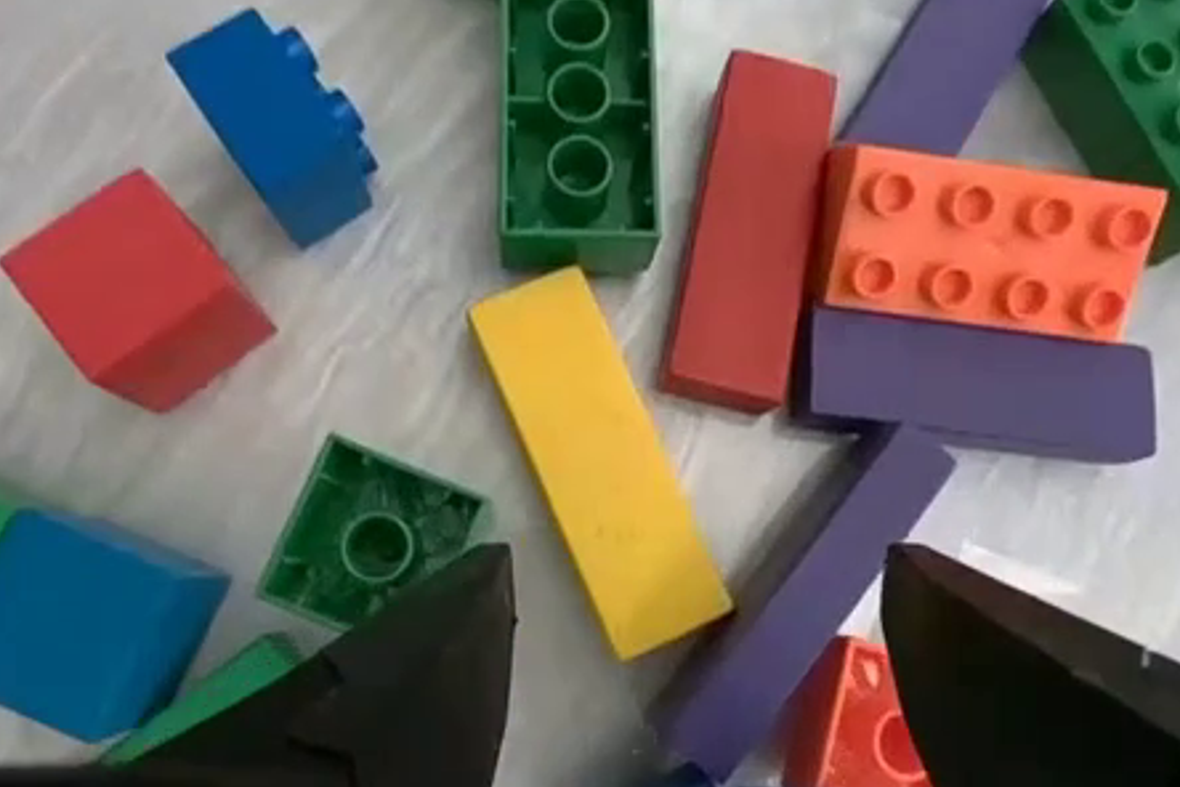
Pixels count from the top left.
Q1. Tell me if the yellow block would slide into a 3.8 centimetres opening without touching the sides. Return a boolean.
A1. True

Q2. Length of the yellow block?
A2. I'd guess 7.6 centimetres.

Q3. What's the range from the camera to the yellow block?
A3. Depth: 17.0 centimetres.

